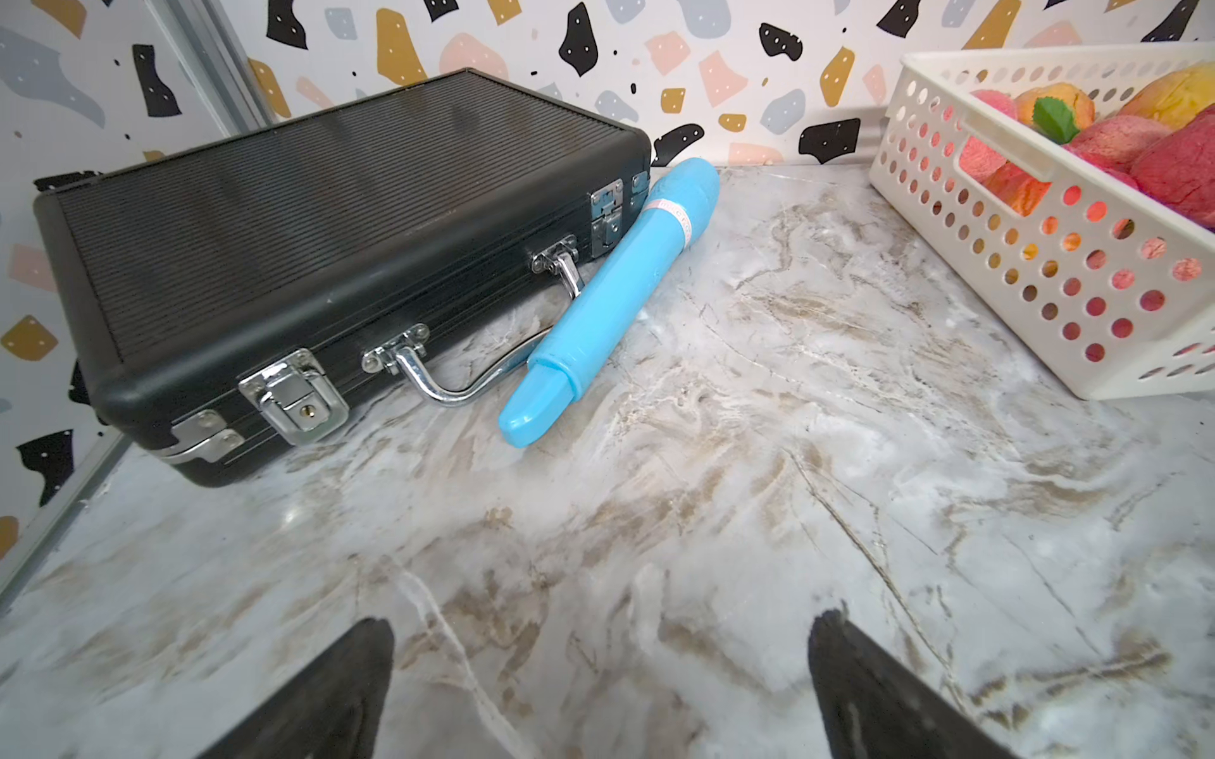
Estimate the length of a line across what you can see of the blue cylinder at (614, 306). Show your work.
Actual size: about 3.0 cm
Edges: (586, 286), (632, 320)
Size in the image = sqrt((632 - 586)^2 + (320 - 286)^2) = 57 px
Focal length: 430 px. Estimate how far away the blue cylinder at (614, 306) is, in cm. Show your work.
Distance = focal length * actual size / size in the image = 430 * 3.0 / 57 = 22.6 cm
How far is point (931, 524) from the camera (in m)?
0.182
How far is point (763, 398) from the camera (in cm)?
22.3
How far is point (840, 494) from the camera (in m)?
0.190
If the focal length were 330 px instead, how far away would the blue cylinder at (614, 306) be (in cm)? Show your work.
Distance = focal length * actual size / size in the image = 330 * 3.0 / 57 = 17.4 cm
